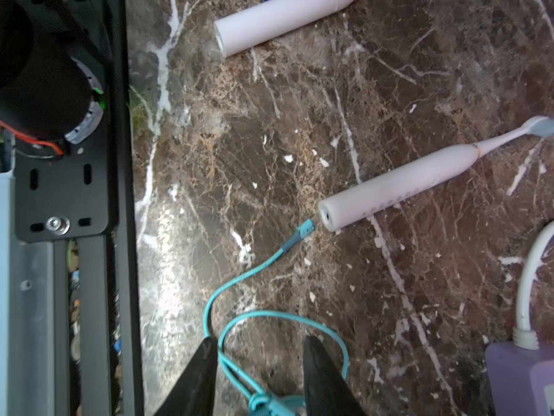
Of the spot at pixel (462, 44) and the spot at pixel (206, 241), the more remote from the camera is the spot at pixel (462, 44).
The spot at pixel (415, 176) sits 19.0 centimeters from the camera.
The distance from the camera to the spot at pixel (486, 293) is 20.8 centimeters.
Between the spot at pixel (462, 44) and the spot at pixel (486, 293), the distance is 21.3 centimeters.
